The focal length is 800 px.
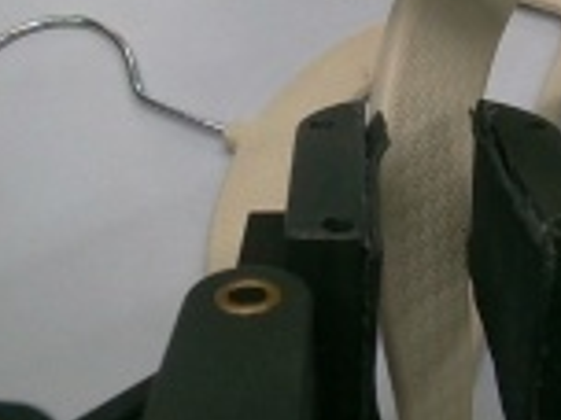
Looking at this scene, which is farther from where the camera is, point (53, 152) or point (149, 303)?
point (53, 152)

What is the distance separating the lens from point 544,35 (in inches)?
8.42

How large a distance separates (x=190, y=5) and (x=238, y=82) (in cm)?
3.3

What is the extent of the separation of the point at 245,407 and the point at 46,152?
0.539ft

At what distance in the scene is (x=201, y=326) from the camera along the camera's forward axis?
6.8 centimetres

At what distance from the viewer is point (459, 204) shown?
0.322 ft

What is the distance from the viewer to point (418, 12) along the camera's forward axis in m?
0.094

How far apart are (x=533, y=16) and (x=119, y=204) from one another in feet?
0.404

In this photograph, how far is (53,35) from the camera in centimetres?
23.0

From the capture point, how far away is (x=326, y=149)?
0.091 m

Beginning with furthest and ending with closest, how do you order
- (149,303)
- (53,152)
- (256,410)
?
(53,152) → (149,303) → (256,410)

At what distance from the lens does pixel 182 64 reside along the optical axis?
22.0 centimetres

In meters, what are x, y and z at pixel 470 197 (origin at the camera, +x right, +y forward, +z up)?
(0.024, 0.098, 0.002)

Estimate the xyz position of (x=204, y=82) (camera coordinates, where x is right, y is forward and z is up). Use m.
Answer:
(-0.020, 0.217, 0.035)

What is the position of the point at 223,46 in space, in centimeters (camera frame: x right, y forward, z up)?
(-1.6, 22.2, 4.6)

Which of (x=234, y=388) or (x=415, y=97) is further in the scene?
(x=415, y=97)

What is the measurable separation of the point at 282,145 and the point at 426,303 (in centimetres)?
10.9

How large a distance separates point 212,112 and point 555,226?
147mm

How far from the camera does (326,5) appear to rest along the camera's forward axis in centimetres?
22.6

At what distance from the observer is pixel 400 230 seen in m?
0.095

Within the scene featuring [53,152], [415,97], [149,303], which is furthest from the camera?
[53,152]
